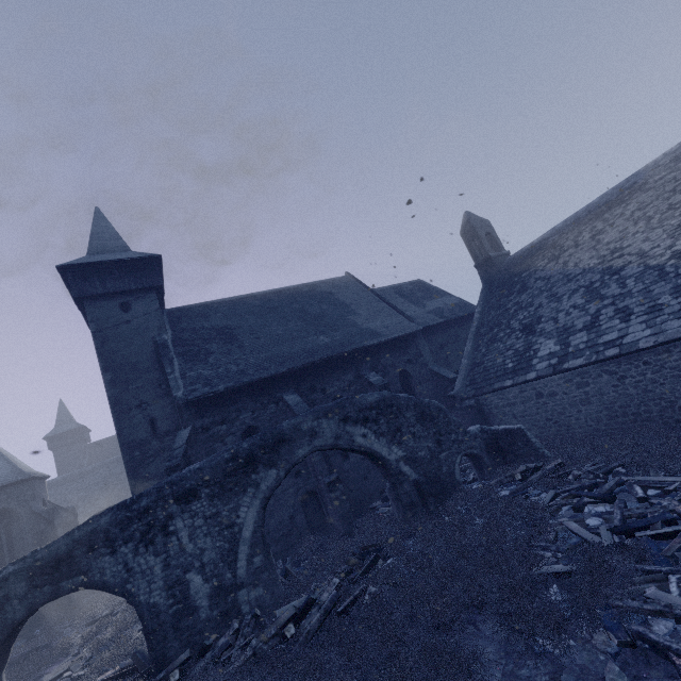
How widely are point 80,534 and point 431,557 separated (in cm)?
876

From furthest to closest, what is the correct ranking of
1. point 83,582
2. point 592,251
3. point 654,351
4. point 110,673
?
point 592,251 → point 654,351 → point 110,673 → point 83,582

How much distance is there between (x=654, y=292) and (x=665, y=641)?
1050cm

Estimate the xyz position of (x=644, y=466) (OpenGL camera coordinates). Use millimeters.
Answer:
(7772, -3226, -8711)

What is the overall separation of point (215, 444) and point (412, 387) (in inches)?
415

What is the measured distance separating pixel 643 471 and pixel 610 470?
35.7 inches

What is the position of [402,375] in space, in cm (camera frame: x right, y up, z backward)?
(347, -193, -1898)

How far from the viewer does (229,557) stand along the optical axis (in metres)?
9.27

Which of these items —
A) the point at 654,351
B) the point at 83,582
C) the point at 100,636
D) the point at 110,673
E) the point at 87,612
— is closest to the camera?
the point at 83,582

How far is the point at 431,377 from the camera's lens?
63.3ft

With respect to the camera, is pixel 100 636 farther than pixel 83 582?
Yes

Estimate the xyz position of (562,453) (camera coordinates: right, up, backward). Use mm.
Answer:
(7946, -4059, -12195)

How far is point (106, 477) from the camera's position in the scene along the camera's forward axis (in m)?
33.7

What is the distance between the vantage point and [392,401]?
40.5ft

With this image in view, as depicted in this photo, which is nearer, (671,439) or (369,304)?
(671,439)

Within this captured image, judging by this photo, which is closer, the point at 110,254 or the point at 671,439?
the point at 671,439

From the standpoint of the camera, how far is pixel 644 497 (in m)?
7.70

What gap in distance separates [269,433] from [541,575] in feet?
24.6

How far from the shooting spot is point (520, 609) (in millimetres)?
5668

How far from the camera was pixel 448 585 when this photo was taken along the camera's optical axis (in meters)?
7.00

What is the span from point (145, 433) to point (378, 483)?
421 inches

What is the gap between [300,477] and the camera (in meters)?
14.6

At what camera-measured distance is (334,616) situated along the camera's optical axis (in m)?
7.52
